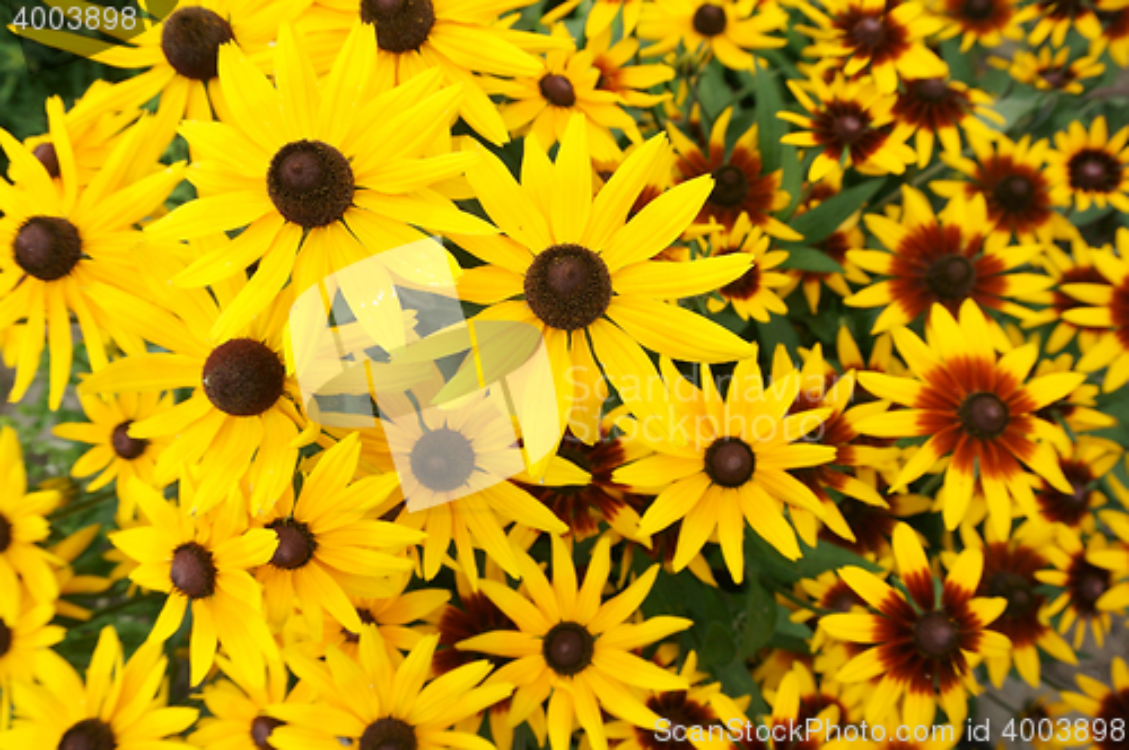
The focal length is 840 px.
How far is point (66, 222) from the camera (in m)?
0.224
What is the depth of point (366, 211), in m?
0.185
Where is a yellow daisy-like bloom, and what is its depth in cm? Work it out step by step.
Position in the image: (312, 172)
Endpoints: (150, 236), (457, 91)
Apparent span = √((457 − 150)² + (236 − 91)²) = 340 px
Real span ≈ 7.4 cm
Distance = focal length × real span / apparent span = 840 × 7.4 / 340 = 18.3 cm
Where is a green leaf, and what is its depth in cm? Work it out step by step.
Position in the image: (834, 211)
Endpoints: (802, 233), (884, 181)
Apparent span = √((884 − 802)² + (233 − 181)²) = 97 px
Real span ≈ 4.1 cm
Distance = focal length × real span / apparent span = 840 × 4.1 / 97 = 35.5 cm
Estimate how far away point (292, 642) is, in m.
0.257
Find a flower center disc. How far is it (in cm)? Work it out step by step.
Position in the image: (567, 288)
Endpoints: (529, 267), (606, 306)
Apparent span = √((606 − 529)² + (306 − 267)²) = 86 px
Real span ≈ 2.0 cm
Distance = focal length × real span / apparent span = 840 × 2.0 / 86 = 19.5 cm
